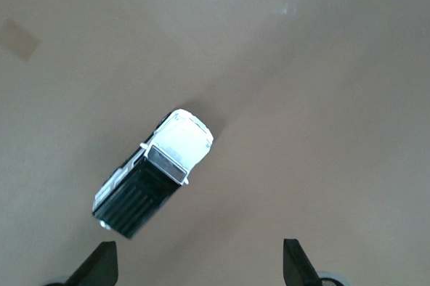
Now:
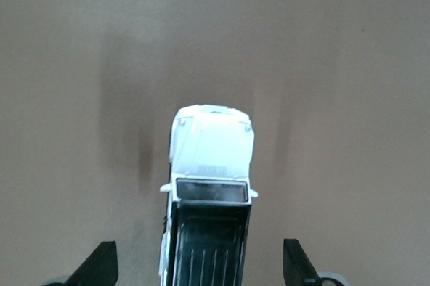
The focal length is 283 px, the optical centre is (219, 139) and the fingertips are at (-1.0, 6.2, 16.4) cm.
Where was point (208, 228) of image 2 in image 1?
[151, 181]
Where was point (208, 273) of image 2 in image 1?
[133, 205]
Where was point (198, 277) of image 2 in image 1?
[127, 203]
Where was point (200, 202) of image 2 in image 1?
[157, 165]
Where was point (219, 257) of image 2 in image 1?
[146, 200]
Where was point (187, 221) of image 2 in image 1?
[142, 170]
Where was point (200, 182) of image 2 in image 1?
[163, 155]
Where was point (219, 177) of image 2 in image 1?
[175, 160]
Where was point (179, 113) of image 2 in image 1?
[178, 111]
